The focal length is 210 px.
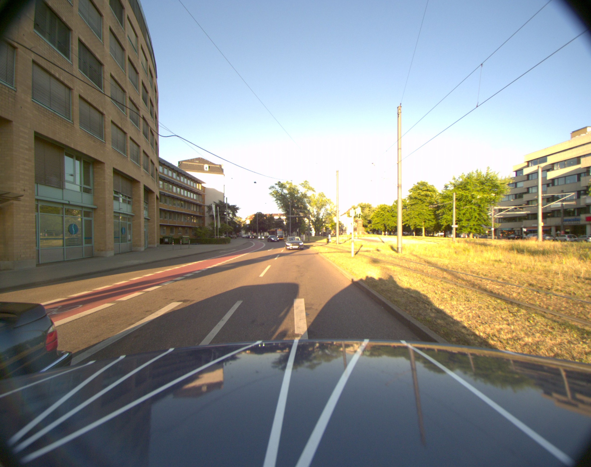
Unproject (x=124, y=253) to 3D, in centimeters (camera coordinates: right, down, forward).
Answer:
(-1522, 159, 1834)

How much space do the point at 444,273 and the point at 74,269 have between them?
17.7m

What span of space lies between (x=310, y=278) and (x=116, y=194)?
68.1 ft

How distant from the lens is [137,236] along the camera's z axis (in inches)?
792

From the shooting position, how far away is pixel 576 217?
47.8m

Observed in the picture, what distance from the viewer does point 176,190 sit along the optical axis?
4614 cm

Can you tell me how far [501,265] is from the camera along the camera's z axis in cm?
1012

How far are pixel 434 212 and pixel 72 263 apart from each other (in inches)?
2718

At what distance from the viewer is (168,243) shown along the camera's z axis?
1391 inches

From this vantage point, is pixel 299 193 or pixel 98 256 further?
pixel 299 193

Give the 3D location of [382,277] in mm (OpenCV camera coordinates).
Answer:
(3059, 1489, 7357)

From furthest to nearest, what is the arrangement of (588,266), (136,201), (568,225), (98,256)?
(568,225), (136,201), (98,256), (588,266)

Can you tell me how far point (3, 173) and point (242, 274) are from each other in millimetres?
11770

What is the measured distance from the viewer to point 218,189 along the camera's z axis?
6336 centimetres

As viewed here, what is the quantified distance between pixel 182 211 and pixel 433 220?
2558 inches

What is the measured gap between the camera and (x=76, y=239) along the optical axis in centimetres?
1335

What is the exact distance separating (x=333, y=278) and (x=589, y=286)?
302 inches

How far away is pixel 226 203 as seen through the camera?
193ft

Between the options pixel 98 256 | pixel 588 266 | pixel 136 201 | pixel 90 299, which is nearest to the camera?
pixel 90 299

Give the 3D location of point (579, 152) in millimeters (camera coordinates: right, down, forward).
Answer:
(64388, -18871, 47185)

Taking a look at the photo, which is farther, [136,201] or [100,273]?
[136,201]

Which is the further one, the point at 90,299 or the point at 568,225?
the point at 568,225

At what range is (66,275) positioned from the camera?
30.6ft
